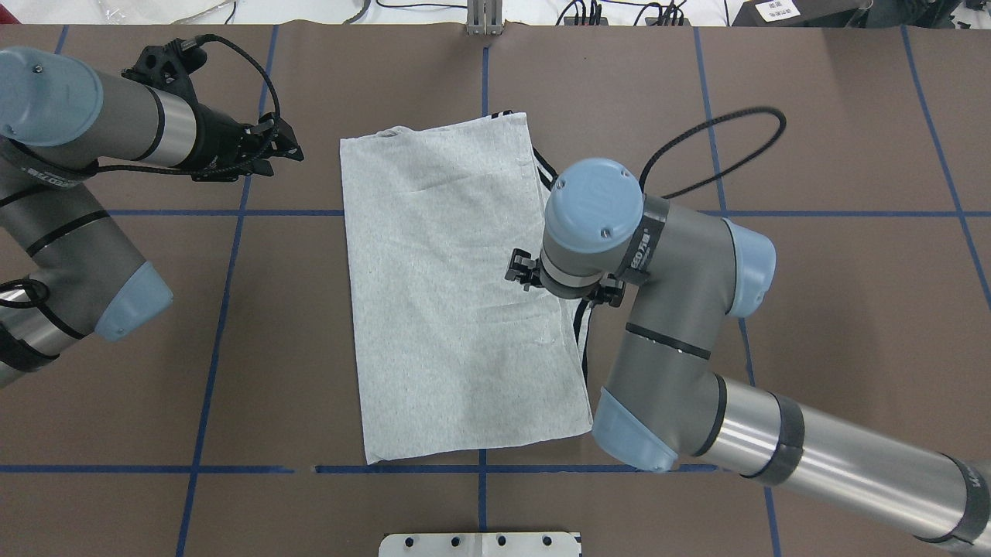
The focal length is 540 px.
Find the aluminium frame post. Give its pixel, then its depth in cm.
(483, 17), 99.3 cm
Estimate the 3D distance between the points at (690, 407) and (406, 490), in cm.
45.3
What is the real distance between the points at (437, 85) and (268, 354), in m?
0.551
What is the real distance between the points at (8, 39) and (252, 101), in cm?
49.9
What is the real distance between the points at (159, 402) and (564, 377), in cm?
59.0
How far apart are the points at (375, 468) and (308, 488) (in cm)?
9.2
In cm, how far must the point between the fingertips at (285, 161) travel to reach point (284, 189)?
17.7
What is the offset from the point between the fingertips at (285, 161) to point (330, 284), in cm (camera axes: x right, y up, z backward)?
2.7, -17.0, -11.1
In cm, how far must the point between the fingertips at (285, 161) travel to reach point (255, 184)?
20.5
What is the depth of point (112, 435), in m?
0.765
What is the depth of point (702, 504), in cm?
74.2
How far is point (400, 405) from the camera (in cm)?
77.8
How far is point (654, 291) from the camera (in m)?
0.461
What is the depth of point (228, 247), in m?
0.867
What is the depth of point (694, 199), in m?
0.912
